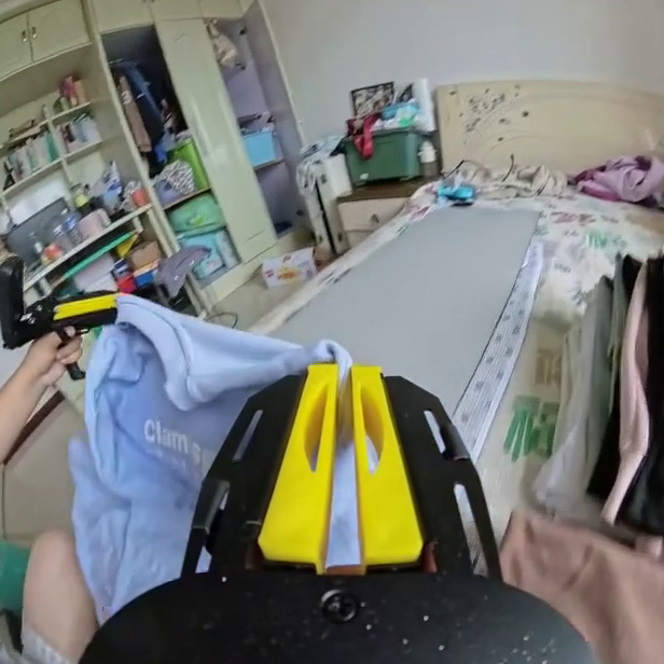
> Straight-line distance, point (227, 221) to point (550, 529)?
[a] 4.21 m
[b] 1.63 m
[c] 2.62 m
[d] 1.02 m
[c]
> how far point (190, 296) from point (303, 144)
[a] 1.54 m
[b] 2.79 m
[a]
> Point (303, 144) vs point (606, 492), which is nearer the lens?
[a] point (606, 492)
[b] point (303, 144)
[a]
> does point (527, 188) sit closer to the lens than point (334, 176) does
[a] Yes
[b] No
[a]
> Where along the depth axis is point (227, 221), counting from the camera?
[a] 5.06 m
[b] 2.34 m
[b]
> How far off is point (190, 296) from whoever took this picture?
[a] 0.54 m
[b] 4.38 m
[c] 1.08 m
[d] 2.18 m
[d]
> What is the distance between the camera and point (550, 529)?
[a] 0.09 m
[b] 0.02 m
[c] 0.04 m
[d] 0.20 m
[d]
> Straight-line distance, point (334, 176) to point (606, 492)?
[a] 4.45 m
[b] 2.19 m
[b]
